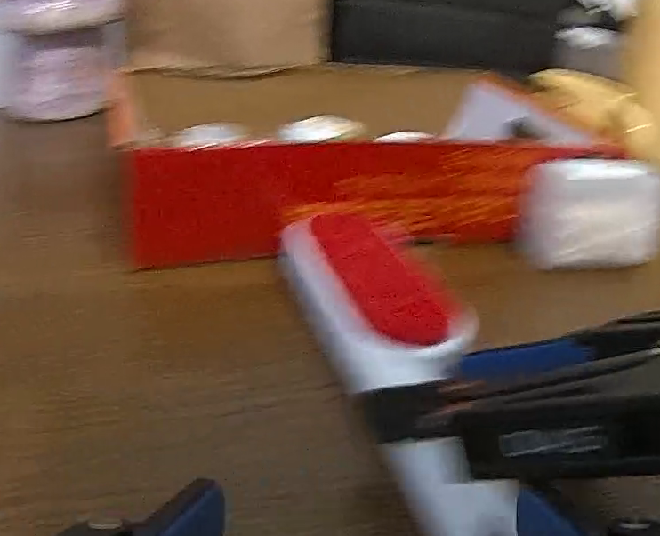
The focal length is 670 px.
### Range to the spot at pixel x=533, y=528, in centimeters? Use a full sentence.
The camera is separated from the spot at pixel x=533, y=528 by 12.1 centimeters.

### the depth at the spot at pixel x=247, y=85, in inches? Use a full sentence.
The spot at pixel x=247, y=85 lies at roughly 21.4 inches from the camera.

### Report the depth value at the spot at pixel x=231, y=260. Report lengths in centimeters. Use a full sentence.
The z-distance from the camera to the spot at pixel x=231, y=260 is 36.5 centimeters.

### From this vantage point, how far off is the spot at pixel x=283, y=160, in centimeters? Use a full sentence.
From where the picture was taken, the spot at pixel x=283, y=160 is about 34.2 centimeters away.

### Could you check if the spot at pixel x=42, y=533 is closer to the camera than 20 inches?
Yes

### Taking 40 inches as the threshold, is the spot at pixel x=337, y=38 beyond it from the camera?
No

